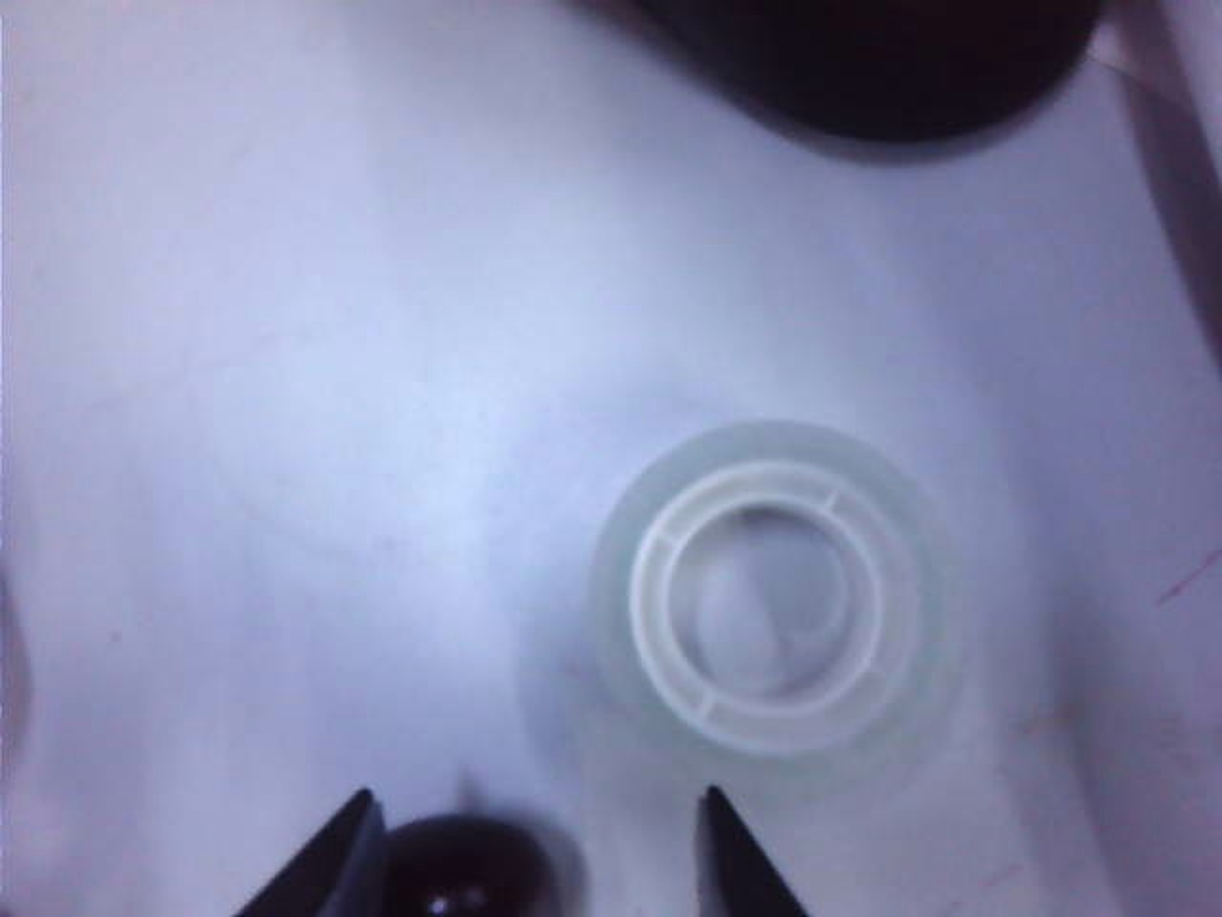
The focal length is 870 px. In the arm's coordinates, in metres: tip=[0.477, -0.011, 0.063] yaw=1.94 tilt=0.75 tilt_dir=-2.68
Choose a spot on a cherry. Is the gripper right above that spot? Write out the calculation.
Cherry: pixel (464, 875)
Spot straight below the gripper: (578, 756)
Offset right in the image ≈ -0.013 m
Offset up in the image ≈ -0.013 m
Image right, in the arm's axes = (cos(yaw), sin(yaw)) = (cos(1.94), sin(1.94)) = (-0.361, 0.933)
Image up, in the arm's axes = (-sin(yaw), cos(yaw)) = (-0.933, -0.361)
Move = offset right · image right + offset up · image up = -0.013 · (-0.361, 0.933) + (-0.013) · (-0.933, -0.361) = (0.017, -0.007) m
Target = tip + move = (0.477, -0.011) + (0.017, -0.007) = (0.494, -0.018) m
Distance to move = √(0.017² + (-0.007)²) = 0.018 m
Lined up (within 0.02 m)? 0.018 < 0.02, so yes
